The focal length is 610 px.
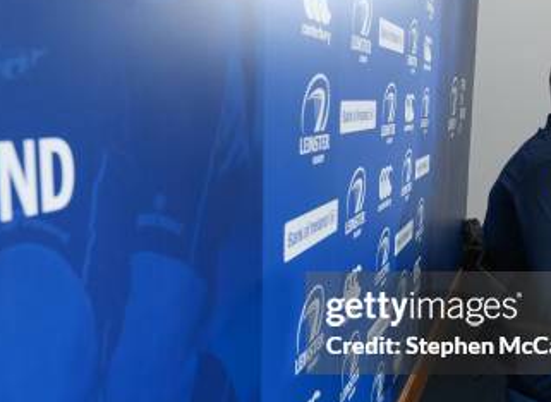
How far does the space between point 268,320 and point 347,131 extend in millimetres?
618

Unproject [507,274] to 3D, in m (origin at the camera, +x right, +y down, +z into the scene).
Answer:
(0.63, 0.20, 1.76)

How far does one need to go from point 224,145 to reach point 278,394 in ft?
1.81

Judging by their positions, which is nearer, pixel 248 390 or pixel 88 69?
pixel 88 69

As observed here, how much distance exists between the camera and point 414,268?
2.77 meters

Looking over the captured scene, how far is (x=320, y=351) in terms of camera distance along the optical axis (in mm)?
1490

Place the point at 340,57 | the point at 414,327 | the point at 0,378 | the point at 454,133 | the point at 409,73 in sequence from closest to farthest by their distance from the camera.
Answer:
the point at 0,378, the point at 340,57, the point at 409,73, the point at 414,327, the point at 454,133

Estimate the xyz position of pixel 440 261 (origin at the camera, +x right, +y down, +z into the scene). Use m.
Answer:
(0.92, 0.34, 3.54)

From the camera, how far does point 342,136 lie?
1513 mm

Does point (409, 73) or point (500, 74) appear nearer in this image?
point (409, 73)

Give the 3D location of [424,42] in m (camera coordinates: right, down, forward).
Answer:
(0.62, -0.67, 2.62)

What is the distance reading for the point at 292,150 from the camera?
3.87 ft

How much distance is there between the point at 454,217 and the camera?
13.5 ft

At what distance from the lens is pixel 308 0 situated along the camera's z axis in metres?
1.20

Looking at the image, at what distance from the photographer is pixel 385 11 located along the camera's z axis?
1843 mm

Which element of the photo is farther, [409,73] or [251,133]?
[409,73]

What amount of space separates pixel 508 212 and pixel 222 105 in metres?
1.11

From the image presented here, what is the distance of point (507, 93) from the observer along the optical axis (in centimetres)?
467

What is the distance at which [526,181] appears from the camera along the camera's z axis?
5.63 ft

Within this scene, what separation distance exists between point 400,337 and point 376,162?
92 centimetres

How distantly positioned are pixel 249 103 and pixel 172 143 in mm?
201

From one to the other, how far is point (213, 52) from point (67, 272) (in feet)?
1.39

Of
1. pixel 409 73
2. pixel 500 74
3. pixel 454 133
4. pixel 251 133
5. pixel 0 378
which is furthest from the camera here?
pixel 500 74
